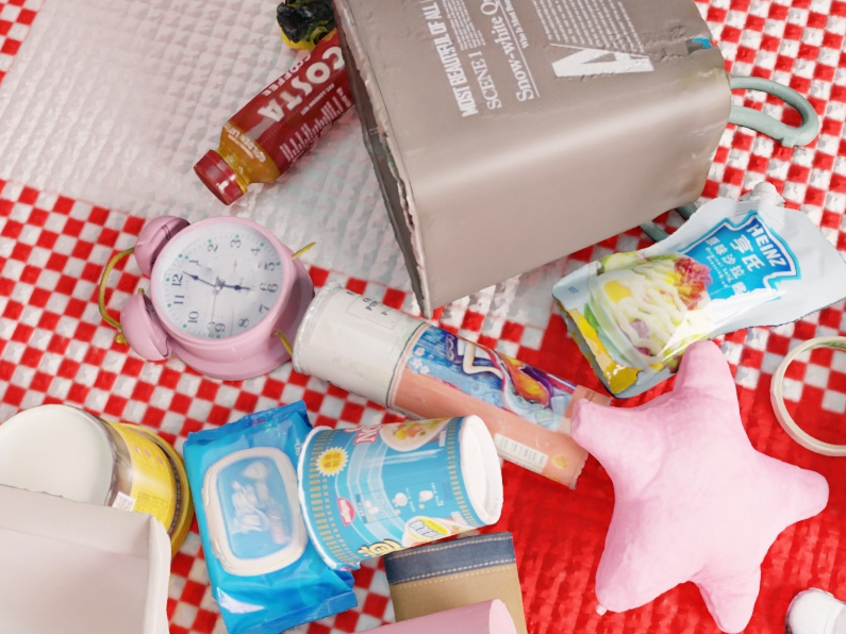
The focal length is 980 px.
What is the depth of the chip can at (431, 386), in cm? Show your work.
Opposite edges: (298, 328), (587, 453)
Actual size parallel to the image plane ~ 21.9 cm
Size in pixels = sqrt((587 - 298)**2 + (453 - 328)**2) = 315 px
Depth = focal length * actual size / size in pixels = 980 * 21.9 / 315 = 68.1 cm
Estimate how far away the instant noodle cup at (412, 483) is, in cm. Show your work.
Opposite edges: (298, 491), (503, 491)
Actual size parallel to the image plane ~ 13.3 cm
Size in pixels = 503 - 298 = 205 px
Depth = focal length * actual size / size in pixels = 980 * 13.3 / 205 = 63.6 cm
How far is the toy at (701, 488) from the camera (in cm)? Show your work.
Opposite edges: (717, 346), (719, 628)
Actual size parallel to the image plane ~ 18.2 cm
Size in pixels = sqrt((719 - 717)**2 + (628 - 346)**2) = 282 px
Depth = focal length * actual size / size in pixels = 980 * 18.2 / 282 = 63.2 cm
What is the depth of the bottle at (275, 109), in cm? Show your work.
Opposite edges: (203, 183), (344, 57)
Actual size parallel to the image plane ~ 14.7 cm
Size in pixels = sqrt((344 - 203)**2 + (183 - 57)**2) = 189 px
Depth = focal length * actual size / size in pixels = 980 * 14.7 / 189 = 76.2 cm
